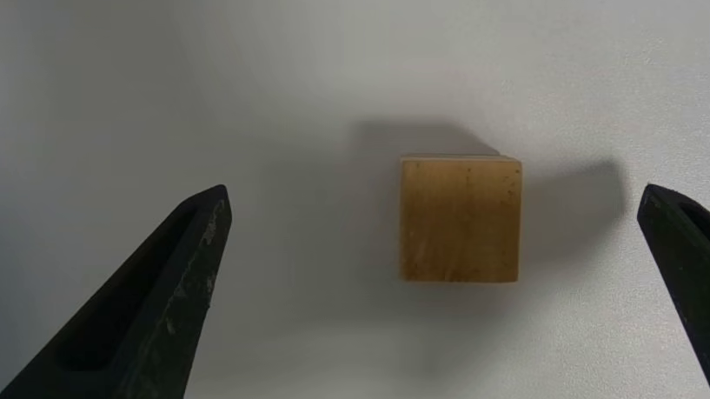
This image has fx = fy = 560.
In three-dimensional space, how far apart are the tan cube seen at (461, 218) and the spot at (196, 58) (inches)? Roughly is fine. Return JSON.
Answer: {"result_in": 3}
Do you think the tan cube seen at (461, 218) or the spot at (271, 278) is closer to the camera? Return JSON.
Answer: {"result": "tan cube seen at (461, 218)"}
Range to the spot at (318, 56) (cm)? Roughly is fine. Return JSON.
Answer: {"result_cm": 14}
